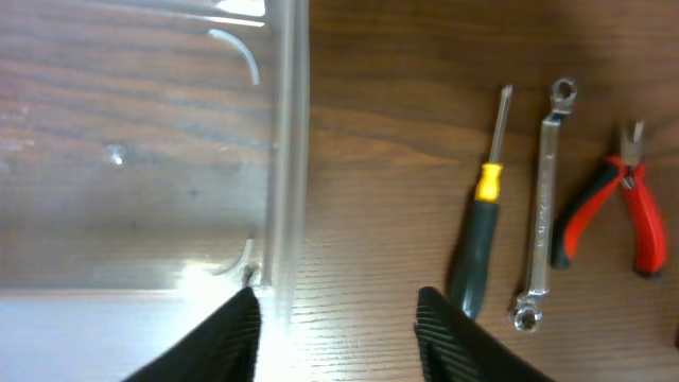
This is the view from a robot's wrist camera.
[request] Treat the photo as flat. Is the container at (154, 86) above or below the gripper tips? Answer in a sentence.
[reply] The container at (154, 86) appears above the gripper tips in the photo.
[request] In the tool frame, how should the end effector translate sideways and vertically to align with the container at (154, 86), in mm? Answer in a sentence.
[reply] Go 102 millimeters left and 44 millimeters up.
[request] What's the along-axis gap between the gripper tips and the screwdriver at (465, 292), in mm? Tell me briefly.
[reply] About 93 millimeters, forward only.
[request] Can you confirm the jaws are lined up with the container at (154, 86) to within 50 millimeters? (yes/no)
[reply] no
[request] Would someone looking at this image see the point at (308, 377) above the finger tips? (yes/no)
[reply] No.
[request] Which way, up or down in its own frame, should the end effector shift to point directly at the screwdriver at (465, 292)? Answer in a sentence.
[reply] Go down.
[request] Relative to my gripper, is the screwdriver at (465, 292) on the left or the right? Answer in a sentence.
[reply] It's right for the screwdriver at (465, 292).
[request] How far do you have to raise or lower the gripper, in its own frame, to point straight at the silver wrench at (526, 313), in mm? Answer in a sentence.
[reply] Go 100 millimeters down.
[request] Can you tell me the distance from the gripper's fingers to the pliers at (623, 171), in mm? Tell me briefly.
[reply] Looks like 233 millimeters.
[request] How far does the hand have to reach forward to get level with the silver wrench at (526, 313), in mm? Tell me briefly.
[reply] 103 millimeters along the approach axis.
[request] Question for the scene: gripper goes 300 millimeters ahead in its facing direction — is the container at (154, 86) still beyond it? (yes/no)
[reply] no
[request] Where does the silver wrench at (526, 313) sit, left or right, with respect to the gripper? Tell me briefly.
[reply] Right, judging by the image.
